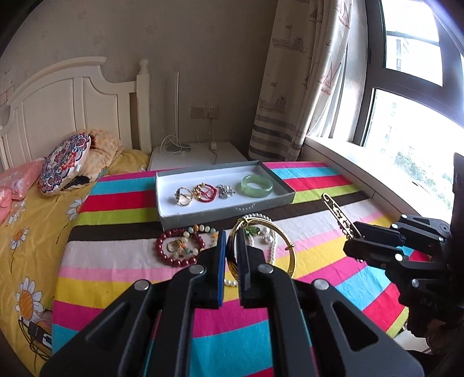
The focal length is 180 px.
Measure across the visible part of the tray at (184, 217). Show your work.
Real size: about 30.5 cm
Edge pixels: (156, 201), (286, 183)
Size in the image = sqrt((286 - 156)^2 + (201 - 183)^2) = 131 px
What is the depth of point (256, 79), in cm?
101.9
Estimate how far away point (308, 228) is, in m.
0.34
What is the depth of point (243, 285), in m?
0.07
